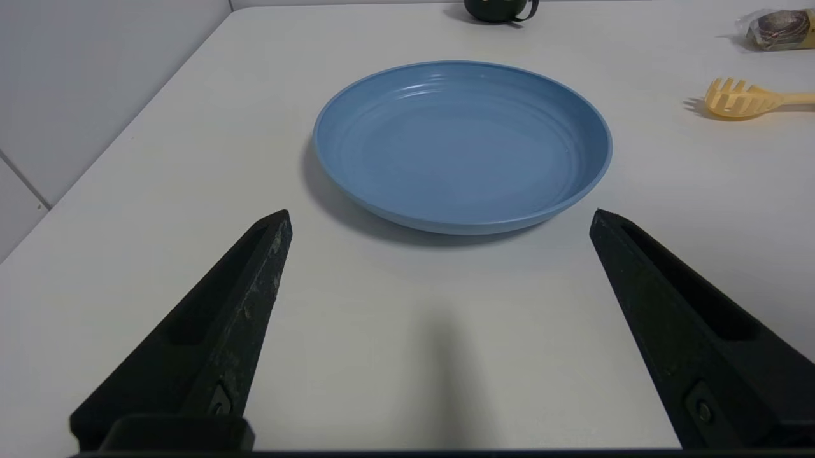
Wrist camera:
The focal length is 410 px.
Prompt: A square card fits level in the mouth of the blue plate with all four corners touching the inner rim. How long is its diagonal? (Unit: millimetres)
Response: about 188 mm

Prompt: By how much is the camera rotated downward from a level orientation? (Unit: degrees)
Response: about 45 degrees

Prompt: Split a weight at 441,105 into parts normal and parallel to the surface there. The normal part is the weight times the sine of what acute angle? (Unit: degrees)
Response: about 85 degrees

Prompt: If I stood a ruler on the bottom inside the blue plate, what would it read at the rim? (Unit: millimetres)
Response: about 21 mm

